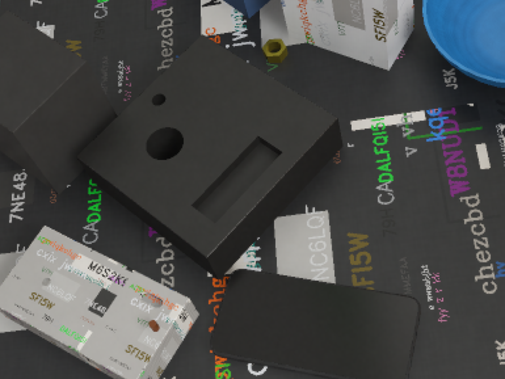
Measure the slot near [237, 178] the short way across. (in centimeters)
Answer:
roughly 2.6 cm
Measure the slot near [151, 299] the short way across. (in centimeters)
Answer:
roughly 0.8 cm
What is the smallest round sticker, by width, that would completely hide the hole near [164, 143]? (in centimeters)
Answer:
roughly 3.2 cm
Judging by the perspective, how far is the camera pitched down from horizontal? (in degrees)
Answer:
roughly 58°
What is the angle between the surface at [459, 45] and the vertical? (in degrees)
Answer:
roughly 57°
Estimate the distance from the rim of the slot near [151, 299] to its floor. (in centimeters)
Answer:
roughly 0.5 cm
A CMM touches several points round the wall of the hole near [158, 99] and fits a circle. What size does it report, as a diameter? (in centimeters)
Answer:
roughly 1.2 cm
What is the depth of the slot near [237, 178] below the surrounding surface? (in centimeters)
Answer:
roughly 1.0 cm
